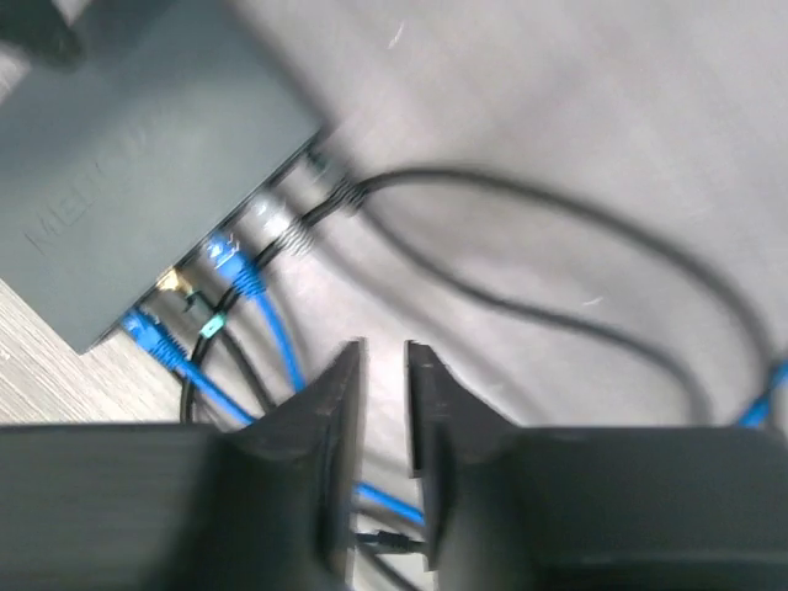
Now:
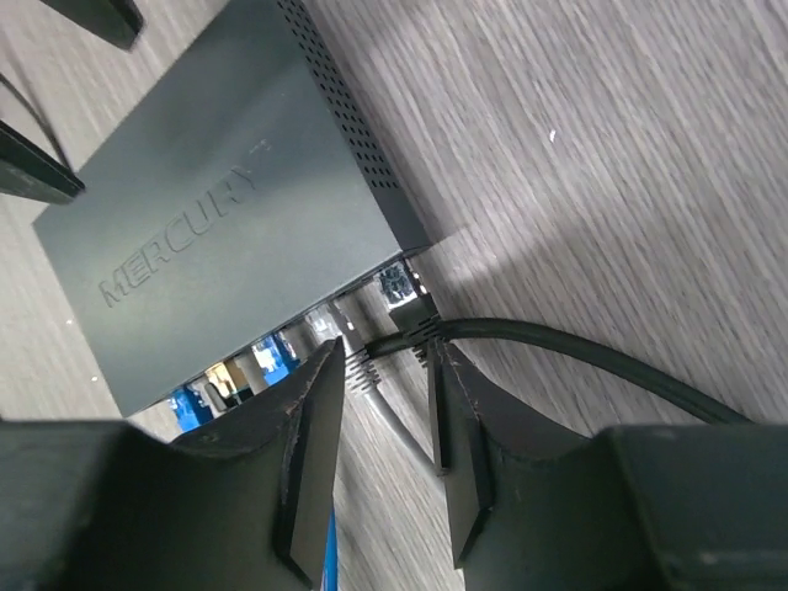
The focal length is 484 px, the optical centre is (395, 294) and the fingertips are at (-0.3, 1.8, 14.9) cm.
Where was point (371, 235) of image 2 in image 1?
[291, 122]
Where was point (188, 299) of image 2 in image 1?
[134, 218]
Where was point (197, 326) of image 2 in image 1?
[146, 241]
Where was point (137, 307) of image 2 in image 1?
[75, 242]
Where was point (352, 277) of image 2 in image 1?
[282, 161]
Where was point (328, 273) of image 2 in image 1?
[262, 160]
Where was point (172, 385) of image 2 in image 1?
[124, 309]
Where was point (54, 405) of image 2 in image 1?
out of view
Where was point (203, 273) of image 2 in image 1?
[145, 191]
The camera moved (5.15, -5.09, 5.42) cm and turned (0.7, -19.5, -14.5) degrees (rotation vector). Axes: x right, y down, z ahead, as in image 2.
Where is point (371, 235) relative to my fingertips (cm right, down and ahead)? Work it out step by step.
In image 1: (291, 122)
Lens distortion: small
Corrected for the turn = (291, 122) rotated by (-0.7, 19.5, 14.5) degrees = (502, 129)
Shift in x = 502 - 371 = 131 px
Pixels from centre = 502 - 395 = 107 px
Depth = (focal length × move right - pixels from centre × move ahead) / shift = (484 × 5.15 - 107 × 5.42) / 131 = (2492.6 - 579.94) / 131 = 1912.66 / 131 = 14.6 cm
Right of the camera = (x - centre x) × depth / focal length = (371 - 395) × 14.6 / 484 = -0.7 cm
Down from the camera = (y - centre y) × depth / focal length = (235 - 294) × 14.6 / 484 = -1.8 cm
From the fingertips = (right, down, depth) - fingertips = (-0.7, -1.8, 14.6) - (-0.3, 1.8, 14.9) = (-0.4, -3.6, -0.3) cm
Would the fingertips close on that exact spot? no
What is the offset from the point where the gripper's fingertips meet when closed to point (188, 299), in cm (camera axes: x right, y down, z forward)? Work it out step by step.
In image 1: (134, 218)
Lens distortion: small
Corrected for the turn = (134, 218) rotated by (-0.7, 19.5, 14.5) degrees = (341, 195)
Shift in x = 341 - 188 = 153 px
Pixels from centre = 341 - 395 = -54 px
Depth = (focal length × move right - pixels from centre × move ahead) / shift = (484 × 5.15 - (-54) × 5.42) / 153 = (2492.6 - (-292.68)) / 153 = 2785.28 / 153 = 18.2 cm
Right of the camera = (x - centre x) × depth / focal length = (188 - 395) × 18.2 / 484 = -7.8 cm
Down from the camera = (y - centre y) × depth / focal length = (299 - 294) × 18.2 / 484 = 0.2 cm
From the fingertips = (right, down, depth) - fingertips = (-7.8, 0.2, 18.2) - (-0.3, 1.8, 14.9) = (-7.5, -1.6, 3.3) cm
Would the fingertips close on that exact spot? no
